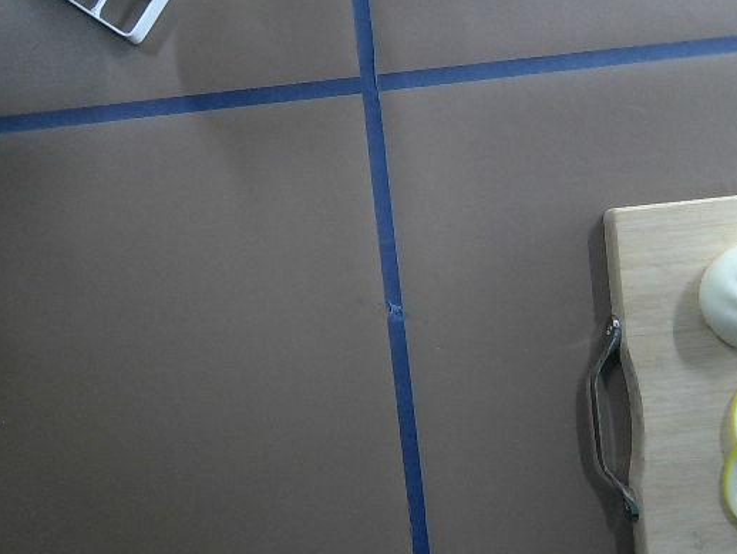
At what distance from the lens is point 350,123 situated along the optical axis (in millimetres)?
389

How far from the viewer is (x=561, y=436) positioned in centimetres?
39.0

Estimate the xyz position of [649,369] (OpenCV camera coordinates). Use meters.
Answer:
(0.160, 0.053, 0.375)

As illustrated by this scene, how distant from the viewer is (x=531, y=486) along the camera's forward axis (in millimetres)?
391

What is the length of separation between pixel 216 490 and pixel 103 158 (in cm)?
20.7

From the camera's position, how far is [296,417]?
1.289 feet

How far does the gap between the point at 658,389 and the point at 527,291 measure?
0.092m

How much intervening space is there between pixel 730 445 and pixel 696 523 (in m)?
0.049

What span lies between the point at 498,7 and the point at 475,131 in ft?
0.242

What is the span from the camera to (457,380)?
0.391 meters

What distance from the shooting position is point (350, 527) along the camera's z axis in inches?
15.49

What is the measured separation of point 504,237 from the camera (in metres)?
0.389

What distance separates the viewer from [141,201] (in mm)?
393

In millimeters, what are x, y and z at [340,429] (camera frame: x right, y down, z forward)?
(-16, 90, 393)

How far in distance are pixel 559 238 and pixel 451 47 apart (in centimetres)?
12.9

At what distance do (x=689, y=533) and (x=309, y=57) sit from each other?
35.2 centimetres

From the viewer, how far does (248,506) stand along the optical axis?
39.4 centimetres

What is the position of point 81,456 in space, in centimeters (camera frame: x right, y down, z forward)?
(-17.0, 10.6, 39.6)
